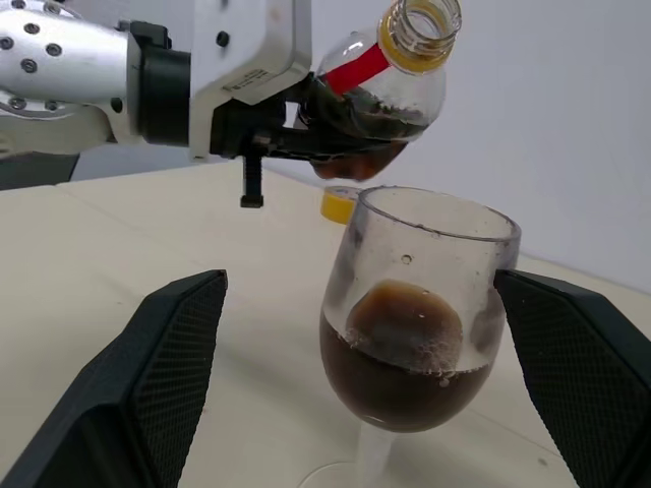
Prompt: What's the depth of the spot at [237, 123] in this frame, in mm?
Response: Looks like 194 mm.

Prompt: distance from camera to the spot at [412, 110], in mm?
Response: Maybe 183 mm.

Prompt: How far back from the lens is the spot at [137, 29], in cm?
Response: About 18.6 cm.

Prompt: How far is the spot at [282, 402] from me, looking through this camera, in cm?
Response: 28.0 cm, roughly.

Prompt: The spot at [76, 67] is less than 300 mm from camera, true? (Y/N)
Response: Y

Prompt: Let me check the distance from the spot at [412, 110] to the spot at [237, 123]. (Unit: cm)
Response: Somewhere around 8.3 cm.

